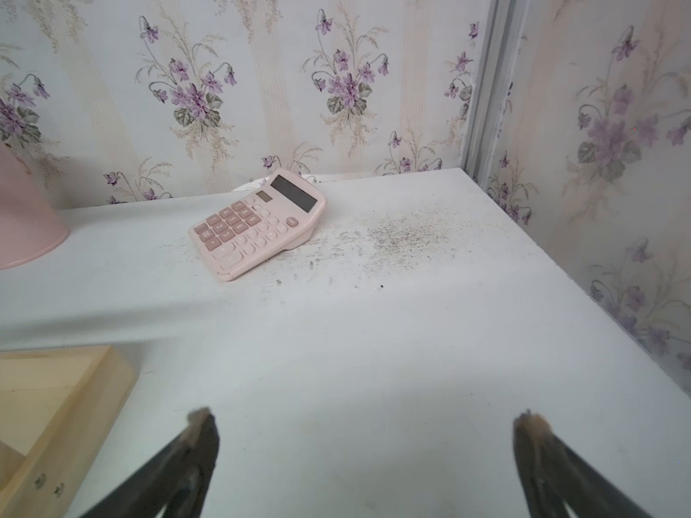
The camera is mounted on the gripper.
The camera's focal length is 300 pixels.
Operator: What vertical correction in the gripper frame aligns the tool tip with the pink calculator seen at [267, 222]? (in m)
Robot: Down 0.029 m
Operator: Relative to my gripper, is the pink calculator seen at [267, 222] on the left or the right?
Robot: Left
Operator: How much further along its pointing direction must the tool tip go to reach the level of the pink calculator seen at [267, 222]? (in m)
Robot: Around 0.268 m
